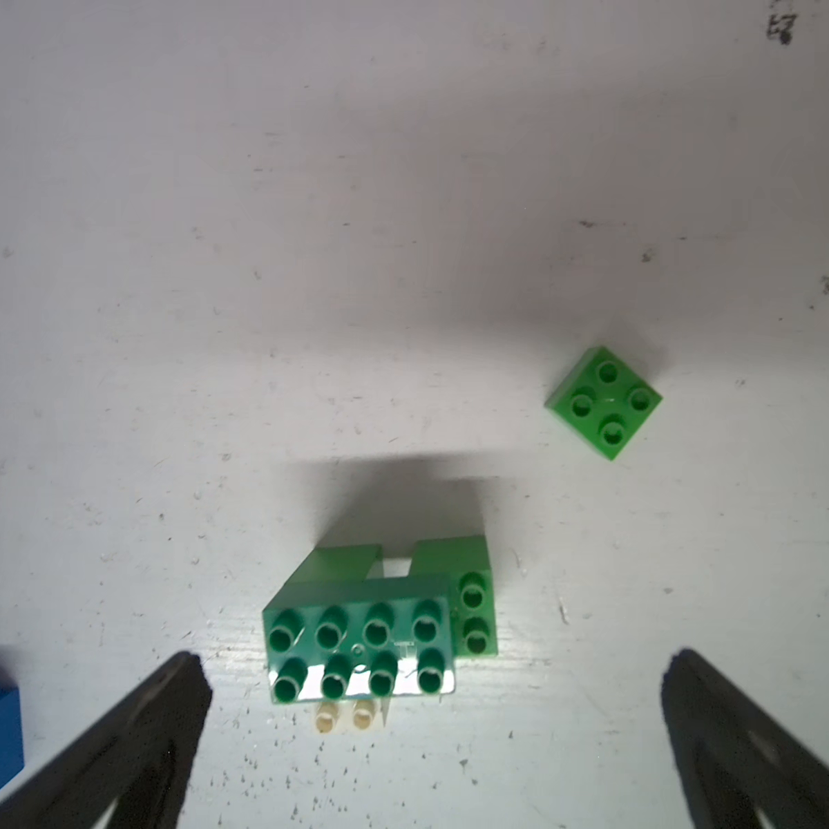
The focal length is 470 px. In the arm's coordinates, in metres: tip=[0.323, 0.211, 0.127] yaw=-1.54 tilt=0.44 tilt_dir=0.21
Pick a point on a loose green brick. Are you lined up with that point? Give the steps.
Loose green brick: at (604, 401)
Where the gripper would land: (460, 521)
Offset right in the image: about 0.059 m
Offset up in the image: about 0.050 m
Image right, in the arm's axes = (cos(yaw), sin(yaw)) = (cos(-1.54), sin(-1.54)) = (0.031, -1.000)
Image up, in the arm's axes = (-sin(yaw), cos(yaw)) = (1.000, 0.031)
Move = offset right * image right + offset up * image up = 0.059 * (0.031, -1.000) + 0.050 * (1.000, 0.031) = (0.052, -0.057) m
New position = tip + move = (0.323, 0.211) + (0.052, -0.057) = (0.375, 0.154) m
Distance to move = sqrt(0.052^2 + (-0.057)^2) = 0.077 m
Lined up (within 0.02 m)? 0.077 >= 0.02, so no
